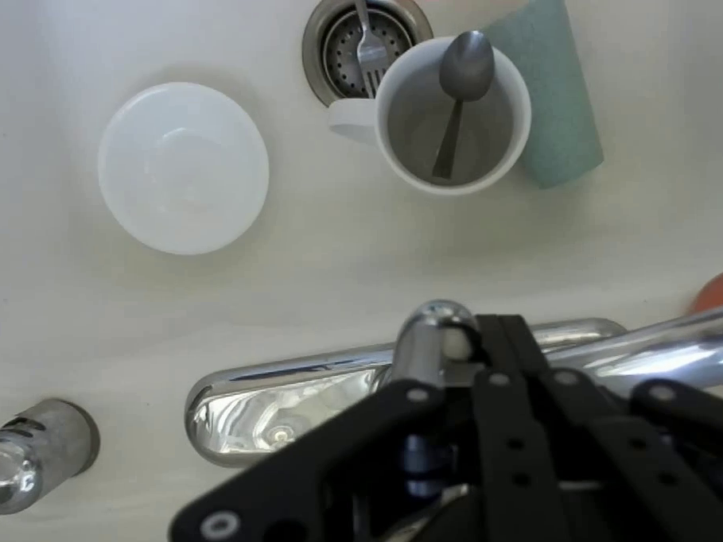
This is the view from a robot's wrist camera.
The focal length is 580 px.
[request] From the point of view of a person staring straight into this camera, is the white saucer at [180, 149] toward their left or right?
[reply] right
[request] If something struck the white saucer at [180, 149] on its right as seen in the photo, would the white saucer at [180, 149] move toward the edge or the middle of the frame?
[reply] the edge
